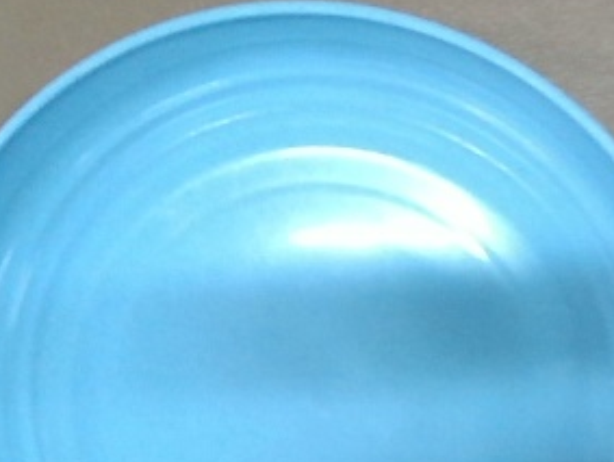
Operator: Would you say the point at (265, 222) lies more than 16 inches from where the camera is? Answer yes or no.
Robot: no
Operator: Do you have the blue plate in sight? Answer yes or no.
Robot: yes
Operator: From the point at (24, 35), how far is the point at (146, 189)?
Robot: 2.1 inches
